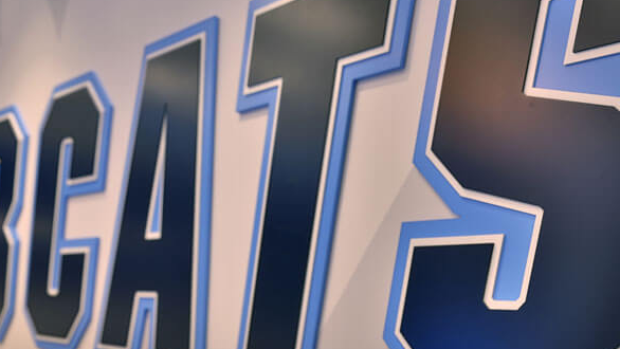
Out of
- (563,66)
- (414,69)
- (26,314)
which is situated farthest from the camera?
(26,314)

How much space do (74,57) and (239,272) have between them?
141cm

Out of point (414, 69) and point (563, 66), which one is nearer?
point (563, 66)

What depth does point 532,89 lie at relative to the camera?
4.57ft

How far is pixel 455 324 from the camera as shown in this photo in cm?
145

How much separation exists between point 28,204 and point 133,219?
0.89m

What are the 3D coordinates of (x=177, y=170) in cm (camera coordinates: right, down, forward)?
(-44, -1, 228)

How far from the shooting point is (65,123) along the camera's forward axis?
288 cm

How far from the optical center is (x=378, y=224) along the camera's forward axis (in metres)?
1.65

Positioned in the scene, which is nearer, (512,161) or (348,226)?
(512,161)

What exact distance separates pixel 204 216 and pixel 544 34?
1.16 meters

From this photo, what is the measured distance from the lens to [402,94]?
1643 mm

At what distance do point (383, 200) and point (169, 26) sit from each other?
3.82 ft

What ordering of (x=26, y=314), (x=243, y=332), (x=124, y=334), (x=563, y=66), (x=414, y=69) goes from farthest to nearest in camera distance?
(x=26, y=314)
(x=124, y=334)
(x=243, y=332)
(x=414, y=69)
(x=563, y=66)

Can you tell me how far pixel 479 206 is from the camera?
1.44 m

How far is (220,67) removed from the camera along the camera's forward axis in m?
2.19

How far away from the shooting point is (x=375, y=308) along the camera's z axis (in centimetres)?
163

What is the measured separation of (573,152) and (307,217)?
72cm

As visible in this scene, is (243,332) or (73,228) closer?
(243,332)

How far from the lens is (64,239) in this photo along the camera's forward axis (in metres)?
2.79

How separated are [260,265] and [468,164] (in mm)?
707

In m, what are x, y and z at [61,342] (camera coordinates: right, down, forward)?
(-0.98, 0.66, 2.71)

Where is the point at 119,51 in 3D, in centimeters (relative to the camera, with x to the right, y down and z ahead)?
(-73, -47, 266)
